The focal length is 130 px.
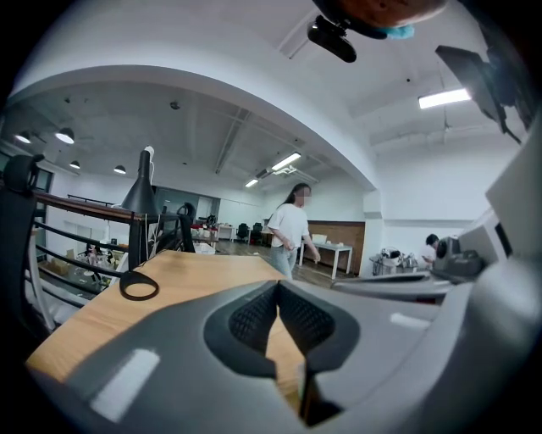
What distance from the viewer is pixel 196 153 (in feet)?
12.992

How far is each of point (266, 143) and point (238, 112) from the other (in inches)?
51.10

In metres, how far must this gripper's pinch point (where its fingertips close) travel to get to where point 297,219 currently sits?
1.278

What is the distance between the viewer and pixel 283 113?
104.8 cm

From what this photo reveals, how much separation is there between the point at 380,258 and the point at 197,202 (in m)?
6.035

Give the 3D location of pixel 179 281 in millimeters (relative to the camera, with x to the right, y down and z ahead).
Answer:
(-407, 281, 444)

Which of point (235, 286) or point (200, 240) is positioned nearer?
point (235, 286)

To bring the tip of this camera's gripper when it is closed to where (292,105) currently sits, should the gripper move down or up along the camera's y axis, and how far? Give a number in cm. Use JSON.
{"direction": "up", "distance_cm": 122.4}

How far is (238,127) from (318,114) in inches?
86.90

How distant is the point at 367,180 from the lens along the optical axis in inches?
82.92

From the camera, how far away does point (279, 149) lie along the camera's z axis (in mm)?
3548

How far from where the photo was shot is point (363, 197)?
2.644 metres

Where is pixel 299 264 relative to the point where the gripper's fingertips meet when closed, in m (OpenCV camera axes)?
(0.728, 1.304, 3.389)

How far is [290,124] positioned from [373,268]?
85.28 inches

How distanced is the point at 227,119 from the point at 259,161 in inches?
77.68

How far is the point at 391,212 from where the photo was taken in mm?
2207

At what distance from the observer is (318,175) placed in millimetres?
4162

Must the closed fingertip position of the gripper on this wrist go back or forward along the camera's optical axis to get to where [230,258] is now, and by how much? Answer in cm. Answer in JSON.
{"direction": "forward", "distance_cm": 82.7}

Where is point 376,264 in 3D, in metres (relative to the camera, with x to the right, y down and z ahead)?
(1.441, 0.678, 1.451)

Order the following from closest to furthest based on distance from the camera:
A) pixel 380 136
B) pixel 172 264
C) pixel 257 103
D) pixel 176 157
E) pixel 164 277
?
pixel 164 277 < pixel 172 264 < pixel 257 103 < pixel 380 136 < pixel 176 157

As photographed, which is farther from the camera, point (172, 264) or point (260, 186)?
point (260, 186)

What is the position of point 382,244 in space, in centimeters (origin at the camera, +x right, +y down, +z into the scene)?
(242.0, 62.3, 231.8)

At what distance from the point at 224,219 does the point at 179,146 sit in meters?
3.331

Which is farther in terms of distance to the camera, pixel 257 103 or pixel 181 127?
pixel 181 127

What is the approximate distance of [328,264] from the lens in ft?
11.427

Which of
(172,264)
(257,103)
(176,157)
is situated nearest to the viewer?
(172,264)

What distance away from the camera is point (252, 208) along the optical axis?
19.536ft
